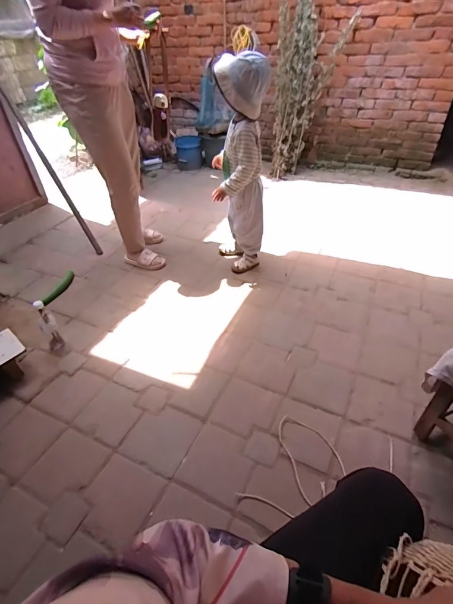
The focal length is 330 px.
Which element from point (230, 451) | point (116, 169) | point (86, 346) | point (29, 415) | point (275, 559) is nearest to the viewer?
point (275, 559)

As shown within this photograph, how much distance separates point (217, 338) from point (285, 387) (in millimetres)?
368

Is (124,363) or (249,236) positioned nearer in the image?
(124,363)

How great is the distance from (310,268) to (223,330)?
26.03 inches

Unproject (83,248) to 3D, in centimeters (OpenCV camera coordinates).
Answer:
(-88.5, -32.9, 207.0)

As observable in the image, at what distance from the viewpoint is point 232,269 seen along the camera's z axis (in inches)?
71.77

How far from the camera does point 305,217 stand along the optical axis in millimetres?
2421

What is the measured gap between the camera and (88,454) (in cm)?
105.7

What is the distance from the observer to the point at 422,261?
1887 mm

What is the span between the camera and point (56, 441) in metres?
1.110

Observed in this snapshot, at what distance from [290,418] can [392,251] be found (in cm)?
136.9

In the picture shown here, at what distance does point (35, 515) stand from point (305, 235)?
1899 mm

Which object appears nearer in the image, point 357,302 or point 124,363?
point 124,363

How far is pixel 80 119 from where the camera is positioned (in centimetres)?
144.3

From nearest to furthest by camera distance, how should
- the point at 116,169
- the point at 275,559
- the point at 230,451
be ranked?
1. the point at 275,559
2. the point at 230,451
3. the point at 116,169

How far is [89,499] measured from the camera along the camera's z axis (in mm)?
954

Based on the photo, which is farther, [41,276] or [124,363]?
[41,276]

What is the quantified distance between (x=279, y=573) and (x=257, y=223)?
1.513 m

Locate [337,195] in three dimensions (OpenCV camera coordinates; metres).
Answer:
(0.878, -0.845, 2.649)

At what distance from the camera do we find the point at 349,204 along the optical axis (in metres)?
2.520

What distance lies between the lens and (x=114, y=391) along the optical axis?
1.252m

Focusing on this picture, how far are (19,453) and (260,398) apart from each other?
32.07 inches

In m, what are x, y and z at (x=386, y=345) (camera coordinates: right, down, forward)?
(0.663, 0.179, 1.389)
